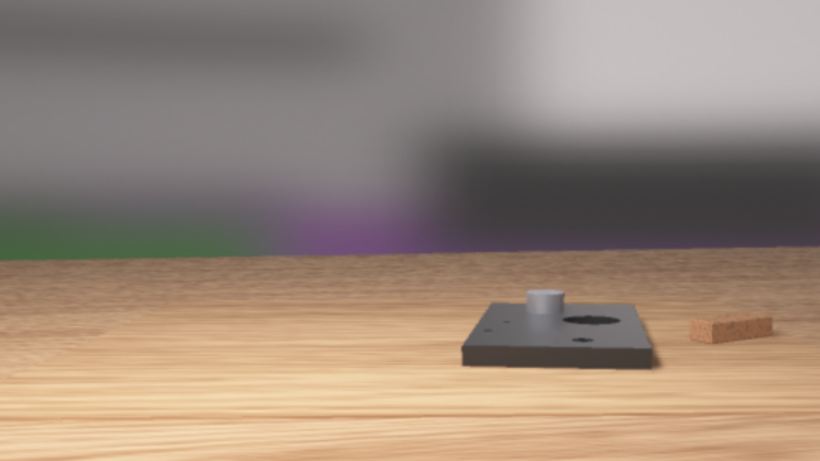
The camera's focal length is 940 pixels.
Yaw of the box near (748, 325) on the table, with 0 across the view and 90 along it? 27 deg
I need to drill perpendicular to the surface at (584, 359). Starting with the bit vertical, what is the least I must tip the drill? 90 deg
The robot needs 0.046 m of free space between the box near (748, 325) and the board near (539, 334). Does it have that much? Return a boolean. false
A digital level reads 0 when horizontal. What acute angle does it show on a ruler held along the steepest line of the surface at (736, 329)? 89 deg
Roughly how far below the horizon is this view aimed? 3 deg
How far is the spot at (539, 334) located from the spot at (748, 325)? 0.136 m
